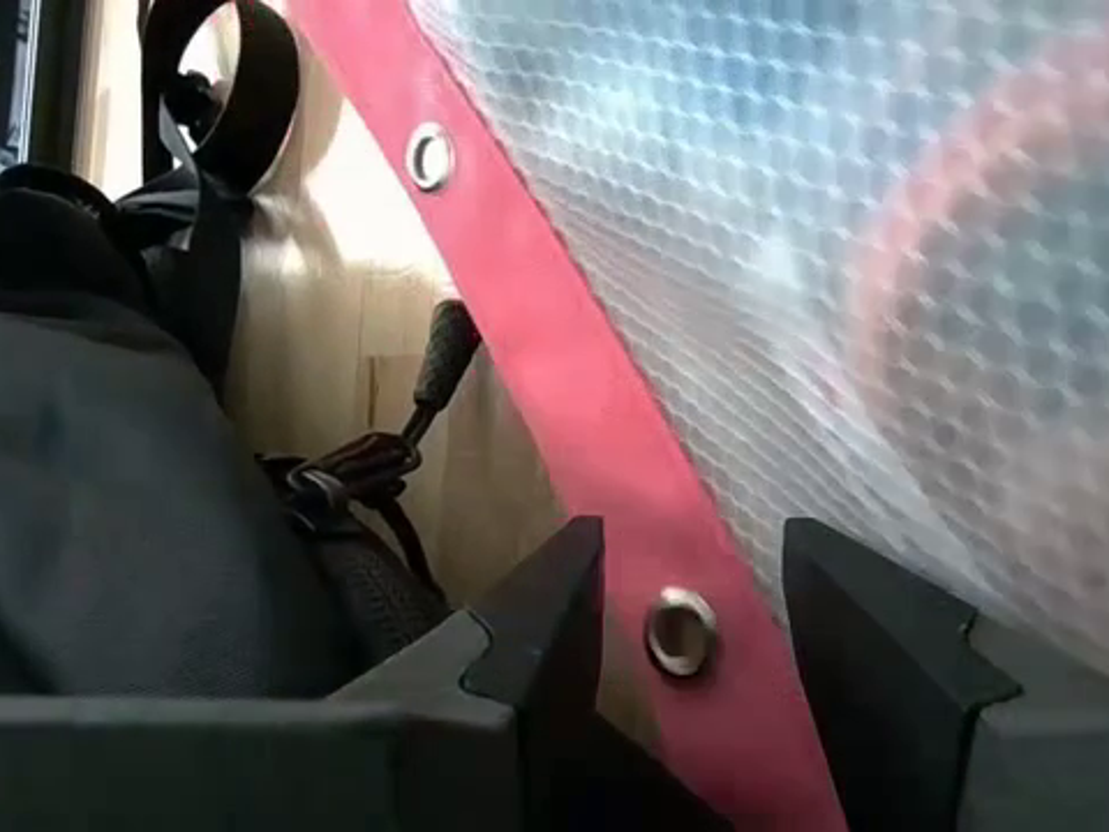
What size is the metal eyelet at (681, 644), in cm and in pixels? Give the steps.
Real span ≈ 1.4 cm
Opposite edges: (681, 588), (681, 678)
Apparent span = 678 - 588 = 90 px
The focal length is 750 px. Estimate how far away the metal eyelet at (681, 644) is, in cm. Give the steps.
Depth = focal length × real span / apparent span = 750 × 1.4 / 90 = 11.7 cm
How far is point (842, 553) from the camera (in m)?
0.093
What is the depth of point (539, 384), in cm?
13.2
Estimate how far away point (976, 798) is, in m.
0.061
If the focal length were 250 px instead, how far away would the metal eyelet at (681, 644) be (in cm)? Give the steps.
Depth = focal length × real span / apparent span = 250 × 1.4 / 90 = 3.9 cm
